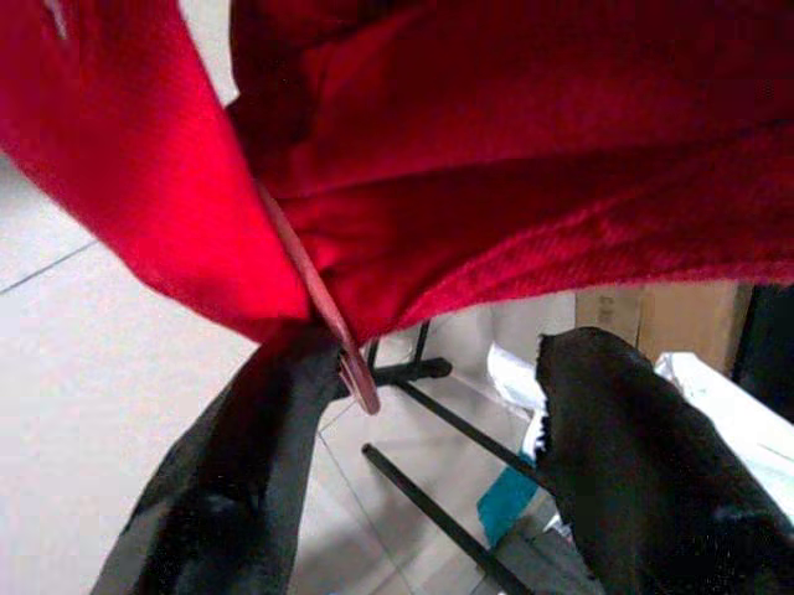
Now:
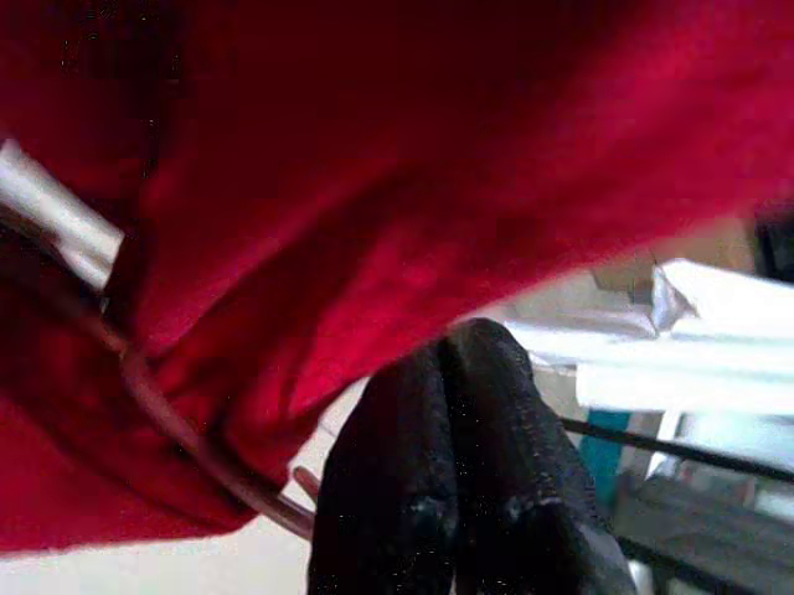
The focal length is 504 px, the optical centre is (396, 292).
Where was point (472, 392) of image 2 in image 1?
moved
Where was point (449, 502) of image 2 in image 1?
on the gripper
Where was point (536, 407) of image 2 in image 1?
on the gripper
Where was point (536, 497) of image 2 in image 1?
on the gripper
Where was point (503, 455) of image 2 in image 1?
on the gripper
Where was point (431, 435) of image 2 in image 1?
on the gripper
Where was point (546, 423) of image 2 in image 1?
on the gripper
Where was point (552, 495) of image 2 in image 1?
on the gripper
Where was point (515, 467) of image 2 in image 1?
on the gripper
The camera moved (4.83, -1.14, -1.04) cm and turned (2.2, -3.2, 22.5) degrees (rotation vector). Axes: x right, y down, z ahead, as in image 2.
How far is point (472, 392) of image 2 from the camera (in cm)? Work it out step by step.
Match in image 1: it moved, so can't triangulate
Depth by eye ~ 6.8 cm
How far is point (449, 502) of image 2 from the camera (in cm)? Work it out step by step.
Match in image 1: it moves with the camera, so can't triangulate
Depth by eye ~ 5.7 cm
